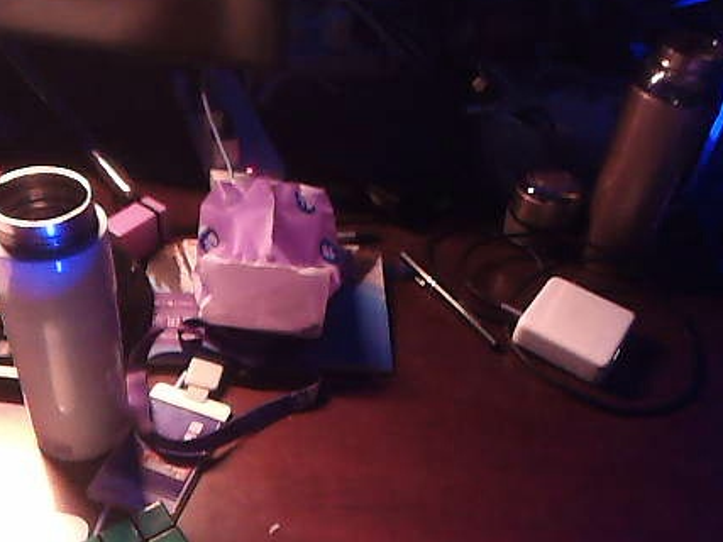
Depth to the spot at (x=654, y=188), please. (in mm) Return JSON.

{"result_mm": 686}

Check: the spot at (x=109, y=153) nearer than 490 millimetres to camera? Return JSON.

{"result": false}

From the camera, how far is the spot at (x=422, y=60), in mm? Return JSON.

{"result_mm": 936}

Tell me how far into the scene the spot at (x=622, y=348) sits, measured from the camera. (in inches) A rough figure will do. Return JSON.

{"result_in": 26}

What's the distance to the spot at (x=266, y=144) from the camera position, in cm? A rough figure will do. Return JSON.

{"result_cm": 78}

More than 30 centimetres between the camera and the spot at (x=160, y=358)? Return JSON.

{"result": true}

